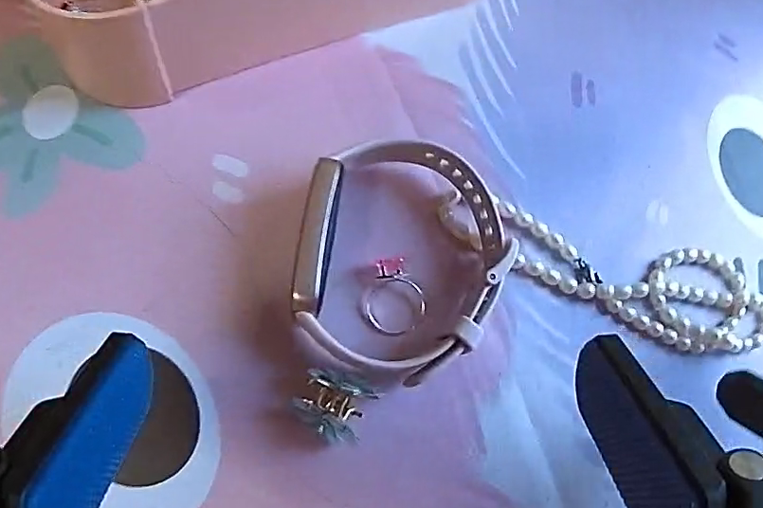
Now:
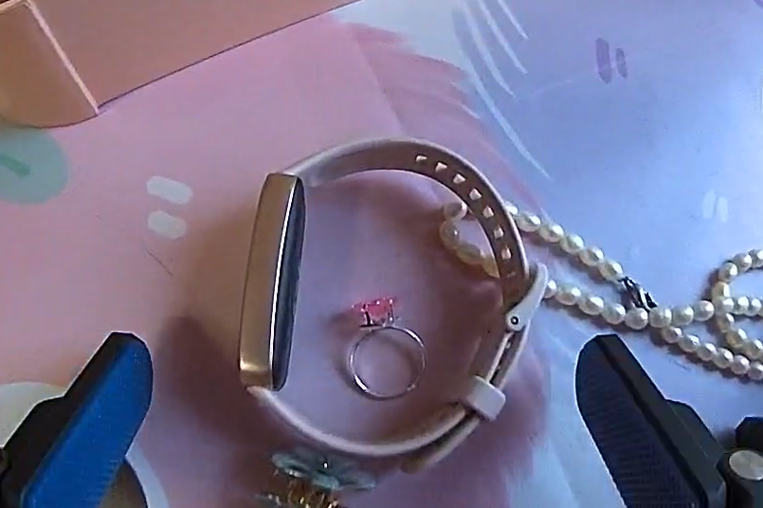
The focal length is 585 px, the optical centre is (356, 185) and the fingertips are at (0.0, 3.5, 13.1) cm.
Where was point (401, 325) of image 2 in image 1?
[407, 279]
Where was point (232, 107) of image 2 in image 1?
[283, 105]
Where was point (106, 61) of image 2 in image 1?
[187, 61]
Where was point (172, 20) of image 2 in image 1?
[244, 33]
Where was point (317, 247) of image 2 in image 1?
[346, 217]
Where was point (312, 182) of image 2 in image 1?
[349, 167]
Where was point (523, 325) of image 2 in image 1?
[498, 282]
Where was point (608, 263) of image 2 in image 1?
[566, 246]
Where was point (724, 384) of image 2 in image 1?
[656, 351]
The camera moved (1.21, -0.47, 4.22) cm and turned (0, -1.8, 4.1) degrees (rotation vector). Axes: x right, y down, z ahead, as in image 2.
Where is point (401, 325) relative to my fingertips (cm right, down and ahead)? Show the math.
Match in image 1: (407, 279)
Lens distortion: small
Without the rotation = (407, 279) rotated by (0, 1.8, -4.1) degrees = (432, 275)
Parallax in y = 275 - 325 = -50 px
Pixels from centre = 275 - 185 = 90 px
Depth = (focal length · move down - pixels from centre · move ahead) / parallax = (585 · (-0.47) - 90 · 4.22) / (-50) = (-274.95 - 379.8) / (-50) = -654.75 / (-50) = 13.1 cm
Right of the camera = (x - centre x) · depth / focal length = (401 - 356) · 13.1 / 585 = 1.0 cm
Down from the camera = (y - centre y) · depth / focal length = (325 - 185) · 13.1 / 585 = 3.1 cm
Offset = (right, down, depth) - fingertips = (1.0, 3.1, 13.1) - (0.0, 3.5, 13.1) = (1.0, -0.4, 0.0) cm
Between the fingers? yes
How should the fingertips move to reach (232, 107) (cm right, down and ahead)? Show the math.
Match in image 1: (283, 105)
Lens distortion: small
Without the rotation = (283, 105) rotated by (0, 1.8, -4.1) degrees = (296, 110)
Parallax in x = 296 - 232 = 64 px
Pixels from centre = 296 - 356 = -60 px
Depth = (focal length · move right - pixels from centre · move ahead) / parallax = (585 · 1.21 - (-60) · 4.22) / 64 = (707.85 - (-253.2)) / 64 = 961.05 / 64 = 15.0 cm
Right of the camera = (x - centre x) · depth / focal length = (232 - 356) · 15.0 / 585 = -3.2 cm
Down from the camera = (y - centre y) · depth / focal length = (107 - 185) · 15.0 / 585 = -2.0 cm
Offset = (right, down, depth) - fingertips = (-3.2, -2.0, 15.0) - (0.0, 3.5, 13.1) = (-3.2, -5.5, 1.9) cm
Between the fingers? no
